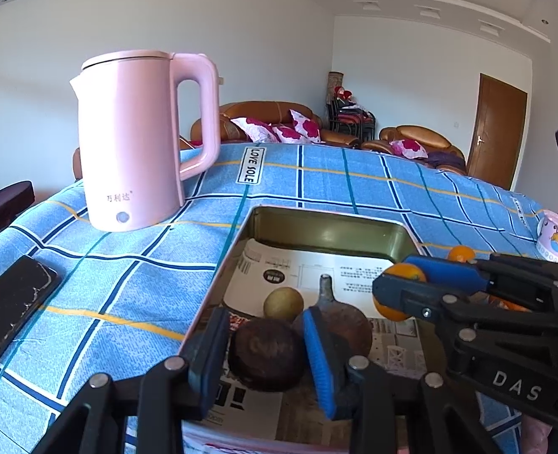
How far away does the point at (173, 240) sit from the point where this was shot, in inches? roughly 10.1 in
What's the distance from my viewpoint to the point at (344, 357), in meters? roughly 0.078 m
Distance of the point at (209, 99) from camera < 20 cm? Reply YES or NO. NO
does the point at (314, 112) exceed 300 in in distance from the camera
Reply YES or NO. NO
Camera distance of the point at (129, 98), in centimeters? roughly 22.0 cm
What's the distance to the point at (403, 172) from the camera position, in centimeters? roughly 42.8 cm
